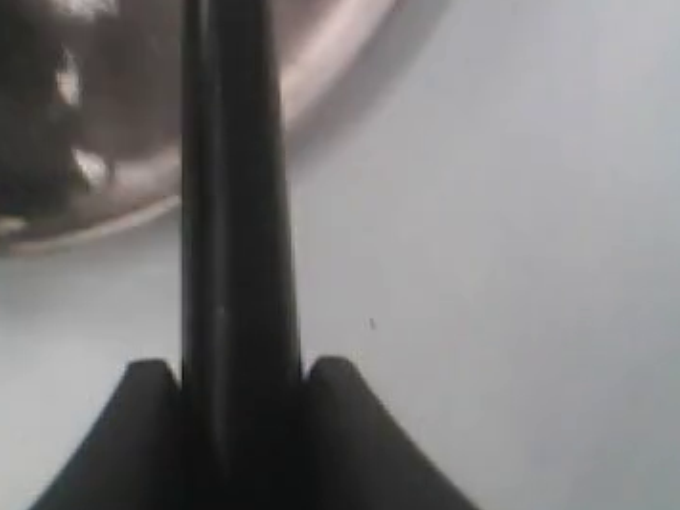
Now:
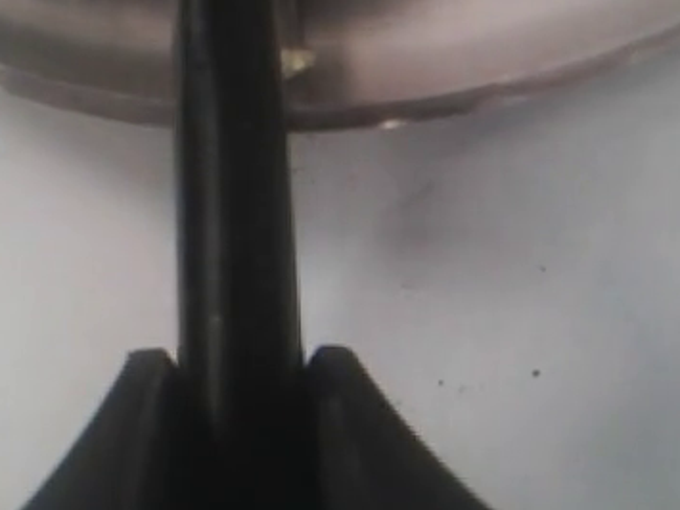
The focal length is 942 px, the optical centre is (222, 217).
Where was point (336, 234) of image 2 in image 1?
[54, 319]
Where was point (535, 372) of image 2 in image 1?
hidden
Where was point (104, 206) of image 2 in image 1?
out of view
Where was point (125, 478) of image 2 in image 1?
on the gripper
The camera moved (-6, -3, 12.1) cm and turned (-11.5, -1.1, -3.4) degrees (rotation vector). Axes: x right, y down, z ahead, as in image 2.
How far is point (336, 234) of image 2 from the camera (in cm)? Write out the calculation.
Match in image 1: (54, 319)
Lens distortion: small
Corrected for the turn = (54, 319) rotated by (11.5, 1.1, 3.4) degrees = (73, 120)
Shift in x = 73 - 336 = -263 px
Pixels from centre = 73 - 222 = -149 px
Depth = (focal length · move right - pixels from centre · move ahead) / shift = (942 · (-6) - (-149) · 12.1) / (-263) = (-5652 - (-1802.9)) / (-263) = -3849.1 / (-263) = 14.6 cm
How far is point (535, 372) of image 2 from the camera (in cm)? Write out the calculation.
Match in image 1: hidden, so can't triangulate
Estimated depth ≈ 14.3 cm
